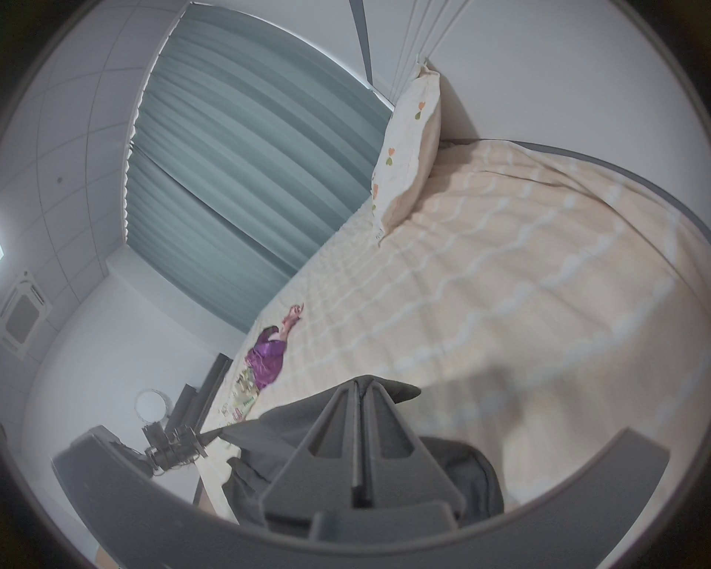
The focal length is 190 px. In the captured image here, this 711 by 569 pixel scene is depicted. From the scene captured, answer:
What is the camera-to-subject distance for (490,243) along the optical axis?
0.215m

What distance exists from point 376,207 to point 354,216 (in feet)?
1.762

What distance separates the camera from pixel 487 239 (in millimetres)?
224

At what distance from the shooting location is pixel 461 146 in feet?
1.341

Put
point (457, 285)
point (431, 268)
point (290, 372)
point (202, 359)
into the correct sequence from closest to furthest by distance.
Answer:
point (457, 285) → point (431, 268) → point (290, 372) → point (202, 359)

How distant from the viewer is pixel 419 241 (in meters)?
0.355

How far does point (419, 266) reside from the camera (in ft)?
1.008

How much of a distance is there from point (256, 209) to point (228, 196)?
301mm

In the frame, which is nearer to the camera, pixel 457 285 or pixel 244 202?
pixel 457 285

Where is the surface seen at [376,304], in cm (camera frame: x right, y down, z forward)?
(4.0, 3.5, 34.1)

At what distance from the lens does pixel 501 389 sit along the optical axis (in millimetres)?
118

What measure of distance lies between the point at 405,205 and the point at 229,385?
4.328 feet

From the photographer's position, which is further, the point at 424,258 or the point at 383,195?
the point at 383,195

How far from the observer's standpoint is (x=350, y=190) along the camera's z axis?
1.372m

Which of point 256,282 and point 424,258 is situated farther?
point 256,282

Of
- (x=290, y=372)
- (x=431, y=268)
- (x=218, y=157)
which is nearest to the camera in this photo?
(x=431, y=268)

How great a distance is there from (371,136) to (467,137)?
3.308 ft

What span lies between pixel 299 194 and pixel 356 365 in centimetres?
146.6

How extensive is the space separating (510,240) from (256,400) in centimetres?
73.6

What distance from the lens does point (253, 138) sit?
112.0 centimetres

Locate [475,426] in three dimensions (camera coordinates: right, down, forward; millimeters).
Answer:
(99, 115, 117)

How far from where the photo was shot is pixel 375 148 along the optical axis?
1183 mm

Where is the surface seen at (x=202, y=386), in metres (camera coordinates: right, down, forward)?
(-2.054, 1.377, 1.989)
